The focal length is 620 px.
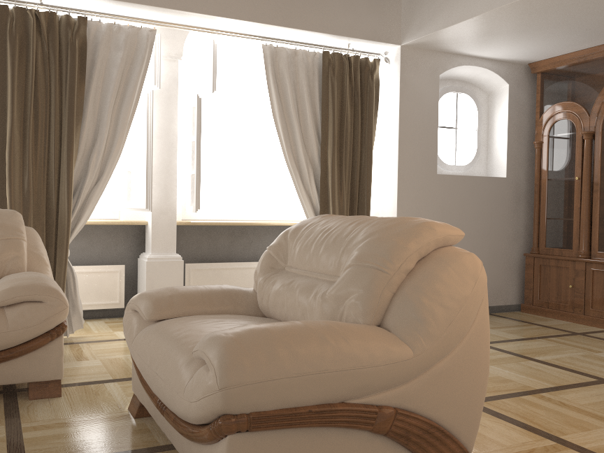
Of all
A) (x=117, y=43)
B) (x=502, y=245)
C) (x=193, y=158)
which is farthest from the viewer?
(x=502, y=245)

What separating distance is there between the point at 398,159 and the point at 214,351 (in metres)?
3.75

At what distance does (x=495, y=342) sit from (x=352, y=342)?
113 inches

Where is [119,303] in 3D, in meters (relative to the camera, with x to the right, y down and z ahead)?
(-1.48, 0.62, 4.98)

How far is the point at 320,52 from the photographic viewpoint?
5471 millimetres

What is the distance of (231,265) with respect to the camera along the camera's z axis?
17.8 ft

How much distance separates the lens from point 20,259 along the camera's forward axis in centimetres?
333

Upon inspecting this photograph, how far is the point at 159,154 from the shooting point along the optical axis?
4845mm

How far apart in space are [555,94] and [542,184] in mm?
799

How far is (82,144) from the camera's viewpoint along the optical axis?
4230mm

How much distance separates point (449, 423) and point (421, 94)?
148 inches

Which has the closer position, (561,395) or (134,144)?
(561,395)

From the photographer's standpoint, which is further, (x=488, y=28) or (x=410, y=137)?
(x=410, y=137)

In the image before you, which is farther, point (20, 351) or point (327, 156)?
point (327, 156)

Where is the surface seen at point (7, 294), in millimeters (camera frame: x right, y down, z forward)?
(-1362, 315, 2829)

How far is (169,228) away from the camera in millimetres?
4900

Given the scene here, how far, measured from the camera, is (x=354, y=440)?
6.13ft

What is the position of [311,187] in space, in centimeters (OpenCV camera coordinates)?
(8, -32, 506)

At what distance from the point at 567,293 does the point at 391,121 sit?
2118 millimetres

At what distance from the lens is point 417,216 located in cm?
533

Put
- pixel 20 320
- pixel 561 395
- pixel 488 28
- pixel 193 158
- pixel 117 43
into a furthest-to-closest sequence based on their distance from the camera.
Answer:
pixel 193 158 > pixel 488 28 > pixel 117 43 > pixel 561 395 > pixel 20 320

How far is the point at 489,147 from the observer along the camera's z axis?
598cm

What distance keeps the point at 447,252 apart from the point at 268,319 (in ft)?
2.67
